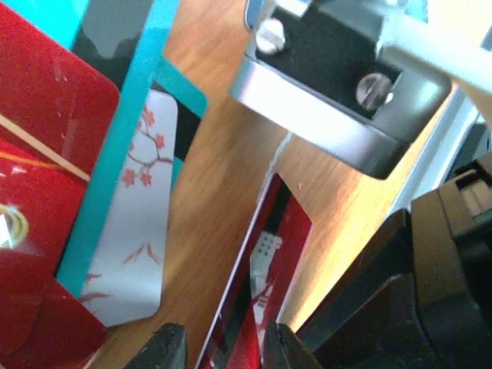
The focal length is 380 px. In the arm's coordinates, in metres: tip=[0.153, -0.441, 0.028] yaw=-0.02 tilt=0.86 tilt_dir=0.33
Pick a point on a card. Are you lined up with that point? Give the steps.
Card: pixel (228, 368)
Where the gripper would land if lowered straight down: (226, 344)
Offset right in the image ~ 0.019 m
Offset up in the image ~ -0.024 m
Image right, in the arm's axes = (cos(yaw), sin(yaw)) = (cos(-0.02), sin(-0.02)) = (1.000, -0.020)
Image up, in the arm's axes = (-sin(yaw), cos(yaw)) = (0.020, 1.000)
Move = offset right * image right + offset up * image up = 0.019 * (1.000, -0.020) + (-0.024) * (0.020, 1.000) = (0.019, -0.024) m
Goal = tip + move = (0.153, -0.441) + (0.019, -0.024) = (0.172, -0.465) m
Distance to move = sqrt(0.019**2 + (-0.024)**2) = 0.031 m
Lined up (within 0.02 m)? 0.031 >= 0.02, so no
